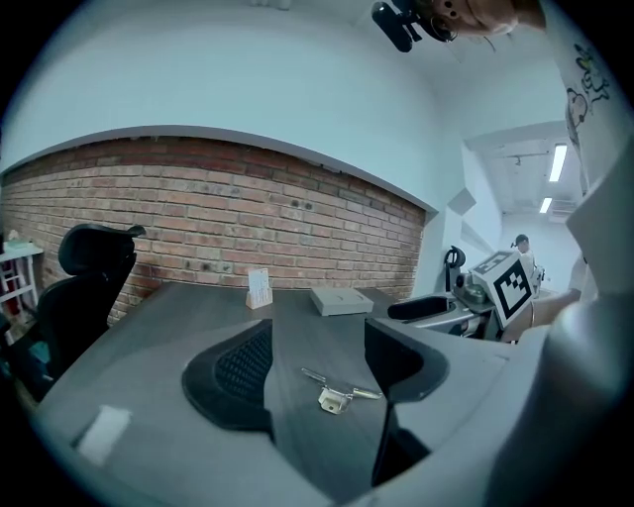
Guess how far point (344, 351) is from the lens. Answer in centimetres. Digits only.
36.6

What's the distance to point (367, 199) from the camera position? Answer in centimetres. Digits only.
87.1

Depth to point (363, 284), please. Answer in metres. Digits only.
0.949

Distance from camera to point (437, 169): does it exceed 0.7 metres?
yes

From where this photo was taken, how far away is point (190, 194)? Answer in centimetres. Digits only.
52.1

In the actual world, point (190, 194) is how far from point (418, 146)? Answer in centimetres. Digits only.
143.2

